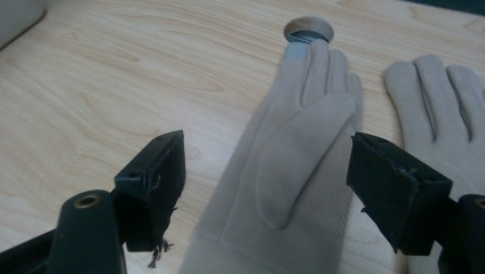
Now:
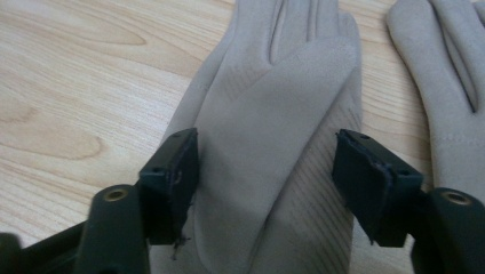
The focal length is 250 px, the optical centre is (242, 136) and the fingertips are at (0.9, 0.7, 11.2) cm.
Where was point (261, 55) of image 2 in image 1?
[295, 101]
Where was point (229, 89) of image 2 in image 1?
[275, 121]
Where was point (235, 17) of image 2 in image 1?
[278, 76]
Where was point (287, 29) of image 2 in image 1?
[312, 85]
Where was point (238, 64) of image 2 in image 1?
[281, 106]
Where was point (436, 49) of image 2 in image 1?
[415, 99]
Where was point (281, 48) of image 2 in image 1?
[309, 97]
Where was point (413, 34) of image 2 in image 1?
[400, 89]
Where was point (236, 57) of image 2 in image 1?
[280, 102]
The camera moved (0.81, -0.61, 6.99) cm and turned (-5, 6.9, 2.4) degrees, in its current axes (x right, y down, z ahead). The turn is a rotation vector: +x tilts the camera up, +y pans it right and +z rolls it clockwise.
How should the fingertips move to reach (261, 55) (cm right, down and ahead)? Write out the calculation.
Match in image 1: (295, 101)
Lens distortion: small
Corrected for the turn = (295, 101) rotated by (5, -6.9, -2.4) degrees = (263, 78)
Parallax in y = 78 - 55 = 23 px
Pixels from centre = 78 - 136 = -58 px
Depth = (focal length * move down - pixels from centre * move ahead) / parallax = (250 * (-0.61) - (-58) * 6.99) / 23 = (-152.5 - (-405.42)) / 23 = 252.92 / 23 = 11.0 cm
Right of the camera = (x - centre x) * depth / focal length = (261 - 242) * 11.0 / 250 = 0.8 cm
Down from the camera = (y - centre y) * depth / focal length = (55 - 136) * 11.0 / 250 = -3.6 cm
Offset = (right, down, depth) - fingertips = (0.8, -3.6, 11.0) - (0.9, 0.7, 11.2) = (-0.1, -4.3, -0.2) cm
Would the fingertips close on that exact spot? no
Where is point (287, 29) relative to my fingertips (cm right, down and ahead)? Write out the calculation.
Match in image 1: (312, 85)
Lens distortion: small
Corrected for the turn = (312, 85) rotated by (5, -6.9, -2.4) degrees = (279, 61)
Parallax in y = 61 - 29 = 32 px
Pixels from centre = 61 - 136 = -75 px
Depth = (focal length * move down - pixels from centre * move ahead) / parallax = (250 * (-0.61) - (-75) * 6.99) / 32 = (-152.5 - (-524.25)) / 32 = 371.75 / 32 = 11.6 cm
Right of the camera = (x - centre x) * depth / focal length = (287 - 242) * 11.6 / 250 = 2.1 cm
Down from the camera = (y - centre y) * depth / focal length = (29 - 136) * 11.6 / 250 = -5.0 cm
Offset = (right, down, depth) - fingertips = (2.1, -5.0, 11.6) - (0.9, 0.7, 11.2) = (1.2, -5.7, 0.4) cm
Would the fingertips close on that exact spot? no
